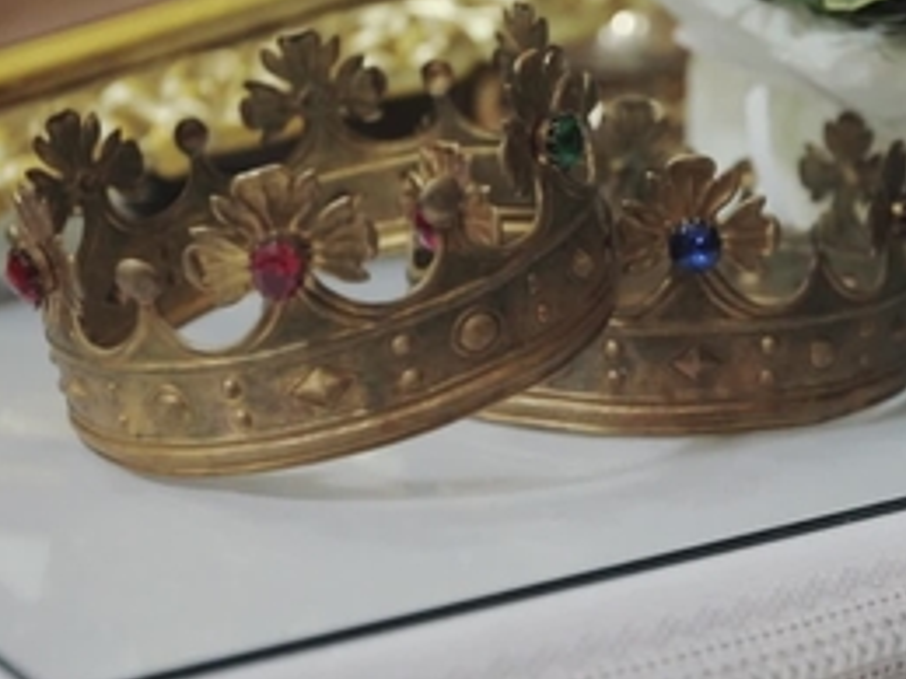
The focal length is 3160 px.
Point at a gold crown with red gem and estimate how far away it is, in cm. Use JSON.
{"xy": [292, 257], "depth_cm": 84.8}
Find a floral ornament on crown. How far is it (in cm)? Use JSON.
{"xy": [278, 239], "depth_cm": 84.8}
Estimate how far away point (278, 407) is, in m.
0.859
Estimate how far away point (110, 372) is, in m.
0.873
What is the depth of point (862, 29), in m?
0.979
